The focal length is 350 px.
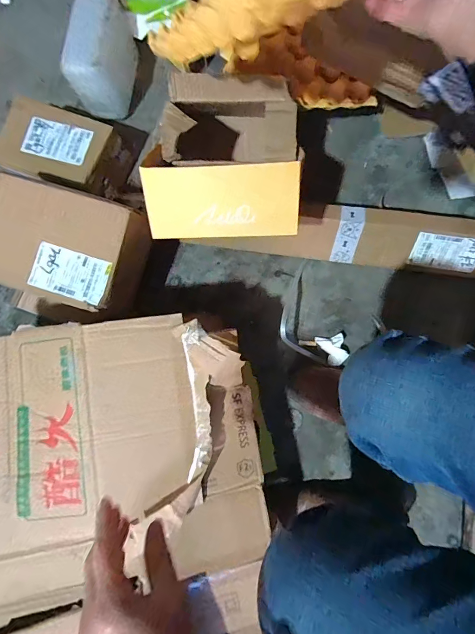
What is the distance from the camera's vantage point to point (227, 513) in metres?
0.55

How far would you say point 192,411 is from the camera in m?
0.53

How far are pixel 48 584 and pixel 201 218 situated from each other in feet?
1.84

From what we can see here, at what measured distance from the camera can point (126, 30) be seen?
2.548 ft

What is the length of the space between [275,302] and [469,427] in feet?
1.66

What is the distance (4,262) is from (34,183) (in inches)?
5.60

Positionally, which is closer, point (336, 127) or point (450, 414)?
point (450, 414)

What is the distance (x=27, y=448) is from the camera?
533mm

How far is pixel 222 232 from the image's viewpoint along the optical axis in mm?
528

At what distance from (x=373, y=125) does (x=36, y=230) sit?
74.0cm

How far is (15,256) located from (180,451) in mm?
428

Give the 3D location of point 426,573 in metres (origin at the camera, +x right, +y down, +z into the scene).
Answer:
(0.158, 0.213, 0.299)

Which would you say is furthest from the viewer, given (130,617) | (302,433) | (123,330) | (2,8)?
(2,8)

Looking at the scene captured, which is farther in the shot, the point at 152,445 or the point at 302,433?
the point at 302,433

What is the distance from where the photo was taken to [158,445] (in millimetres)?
525

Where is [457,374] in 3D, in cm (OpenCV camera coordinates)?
(17.2, 4.4, 27.2)

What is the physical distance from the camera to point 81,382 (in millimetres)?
516

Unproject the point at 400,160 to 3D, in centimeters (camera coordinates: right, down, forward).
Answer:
(37.5, -36.1, 77.5)

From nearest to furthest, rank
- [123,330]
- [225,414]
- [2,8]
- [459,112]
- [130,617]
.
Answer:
[130,617]
[459,112]
[123,330]
[225,414]
[2,8]

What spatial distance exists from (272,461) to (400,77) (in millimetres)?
713

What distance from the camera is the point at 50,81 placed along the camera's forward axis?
0.85 meters

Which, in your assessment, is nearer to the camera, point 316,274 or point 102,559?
point 102,559

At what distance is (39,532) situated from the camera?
52.7 cm
